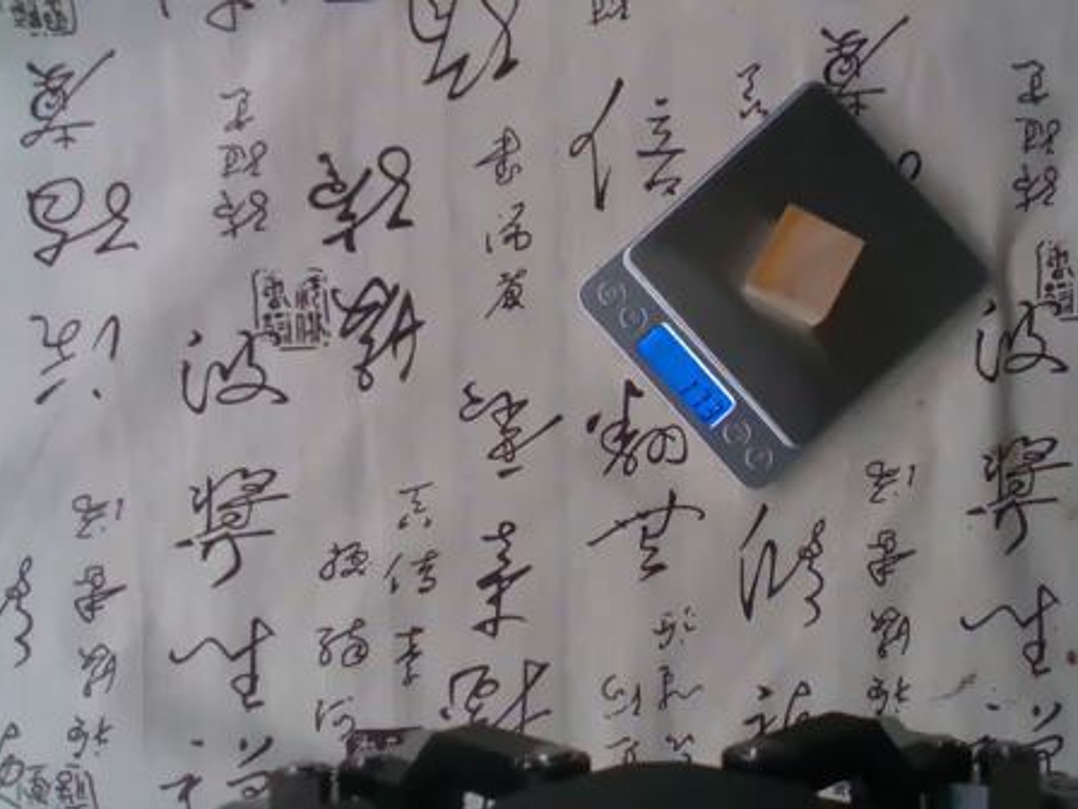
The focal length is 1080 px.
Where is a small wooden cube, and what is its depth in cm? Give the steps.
Position in the image: (809, 254)
Edge pixels: (779, 314), (827, 223)
Apparent span = √((827 - 779)² + (314 - 223)²) = 103 px
Real span ≈ 3.8 cm
Distance from the camera = focal length × real span / apparent span = 1080 × 3.8 / 103 = 39.8 cm
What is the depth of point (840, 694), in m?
0.42
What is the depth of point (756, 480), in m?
0.42
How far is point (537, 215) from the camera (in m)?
0.42
